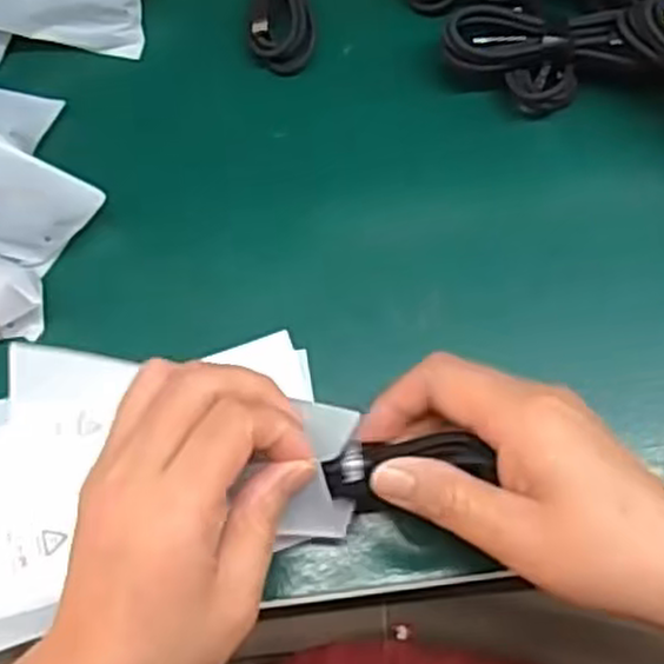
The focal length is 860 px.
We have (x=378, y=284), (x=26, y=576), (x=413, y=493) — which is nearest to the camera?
(x=413, y=493)

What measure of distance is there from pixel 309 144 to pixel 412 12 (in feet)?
0.314

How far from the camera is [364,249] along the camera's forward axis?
16.57 inches

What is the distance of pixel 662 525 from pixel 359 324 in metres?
0.163

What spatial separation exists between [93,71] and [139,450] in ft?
0.775

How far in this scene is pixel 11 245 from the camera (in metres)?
0.405

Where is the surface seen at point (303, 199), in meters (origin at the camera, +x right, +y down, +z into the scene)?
(-0.014, -0.067, 0.427)

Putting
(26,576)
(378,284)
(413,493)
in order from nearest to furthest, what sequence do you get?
1. (413,493)
2. (26,576)
3. (378,284)

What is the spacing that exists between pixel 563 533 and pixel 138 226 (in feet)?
0.799

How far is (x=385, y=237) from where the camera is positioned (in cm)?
42.2

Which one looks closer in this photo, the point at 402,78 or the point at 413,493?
the point at 413,493

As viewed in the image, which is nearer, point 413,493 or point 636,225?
point 413,493

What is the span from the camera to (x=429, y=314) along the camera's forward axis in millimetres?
410

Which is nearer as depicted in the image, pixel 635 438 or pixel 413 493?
pixel 413 493

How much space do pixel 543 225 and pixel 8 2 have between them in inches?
11.37

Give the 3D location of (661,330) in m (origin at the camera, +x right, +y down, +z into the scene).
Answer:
(0.154, -0.002, 0.409)

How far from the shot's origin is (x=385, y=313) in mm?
411

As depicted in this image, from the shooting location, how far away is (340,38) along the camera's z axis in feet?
1.477

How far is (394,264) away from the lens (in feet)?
1.371

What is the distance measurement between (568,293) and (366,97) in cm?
14.2

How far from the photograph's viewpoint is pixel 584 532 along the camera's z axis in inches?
11.81

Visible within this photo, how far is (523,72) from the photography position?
420 mm

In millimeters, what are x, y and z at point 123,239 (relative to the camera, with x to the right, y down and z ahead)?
(-103, -46, 421)
